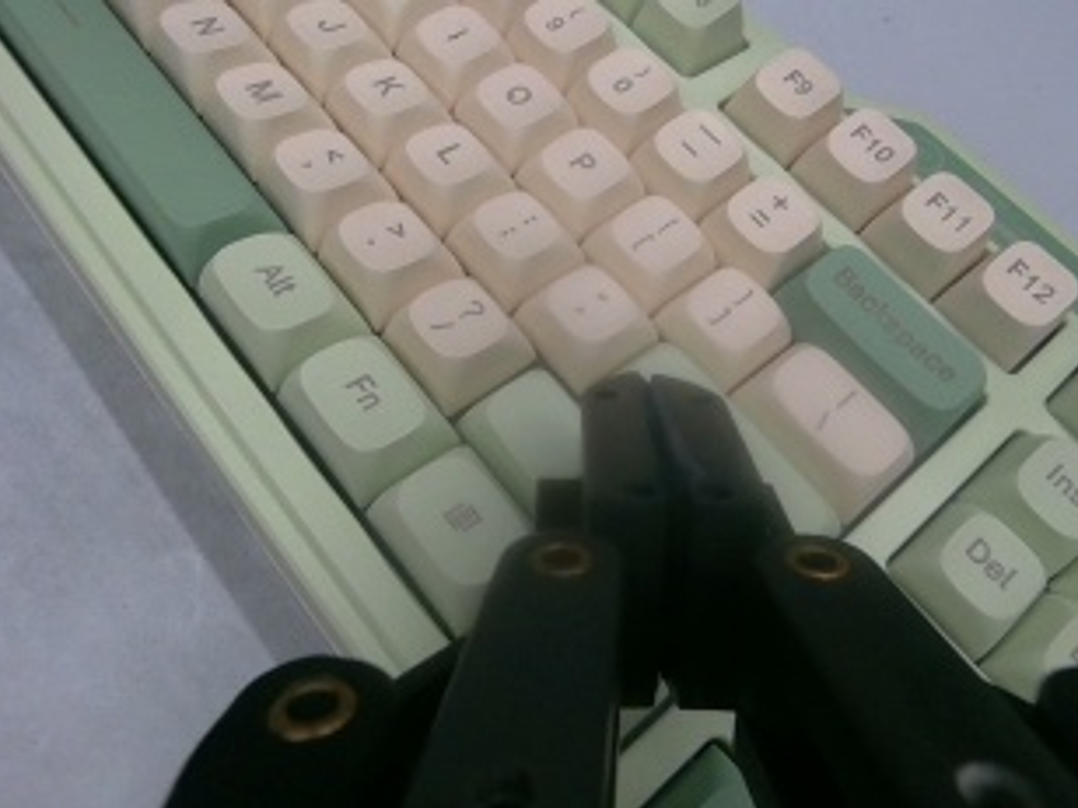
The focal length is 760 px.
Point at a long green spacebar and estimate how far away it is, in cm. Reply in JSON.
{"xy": [180, 183], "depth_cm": 12.0}
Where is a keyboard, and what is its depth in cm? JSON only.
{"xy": [411, 211], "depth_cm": 12.5}
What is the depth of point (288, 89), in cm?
13.3
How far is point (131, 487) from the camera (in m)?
0.124
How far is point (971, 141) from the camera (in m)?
0.213
